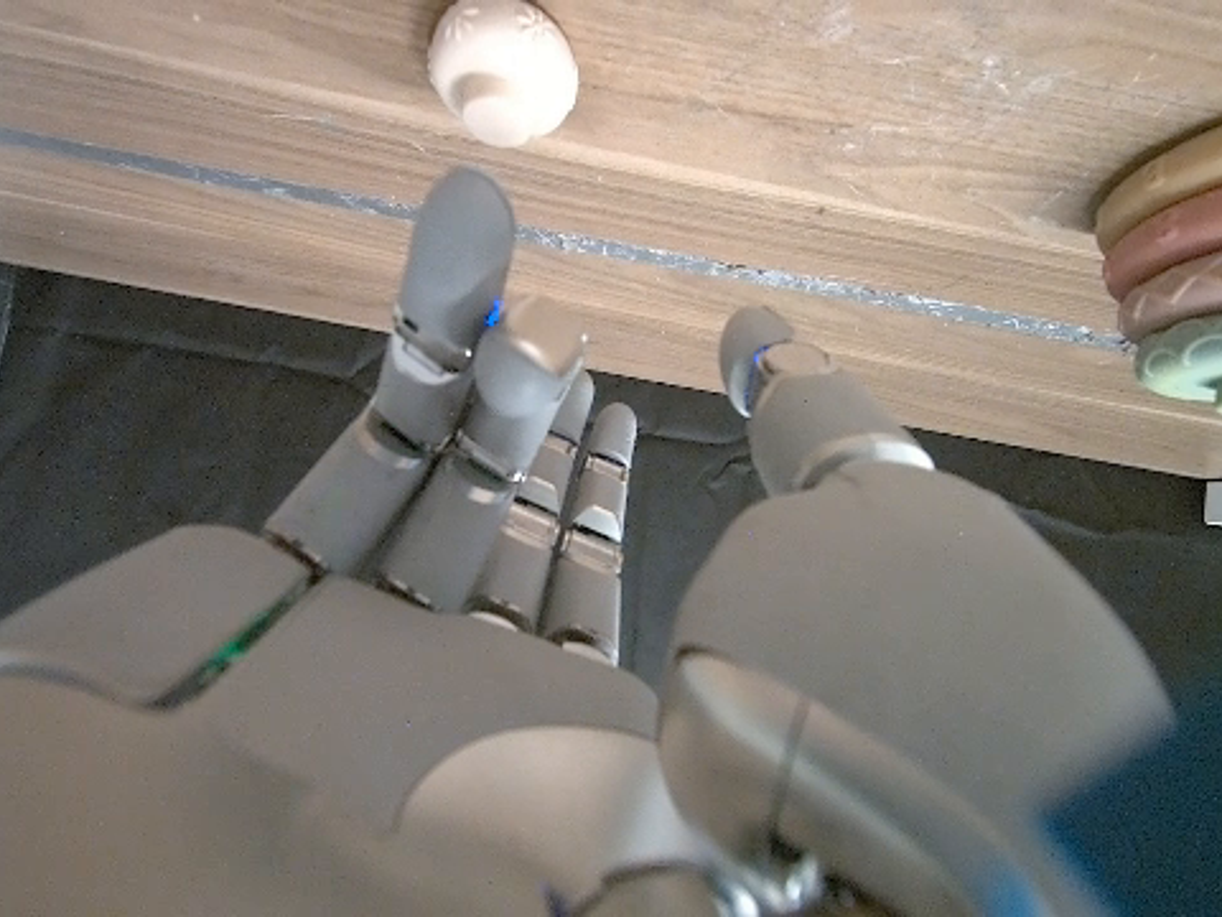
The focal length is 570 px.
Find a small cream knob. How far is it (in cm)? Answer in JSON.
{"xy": [502, 62], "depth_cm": 18.3}
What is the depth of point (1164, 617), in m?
0.61
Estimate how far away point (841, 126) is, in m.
0.21
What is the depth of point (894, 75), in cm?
18.3
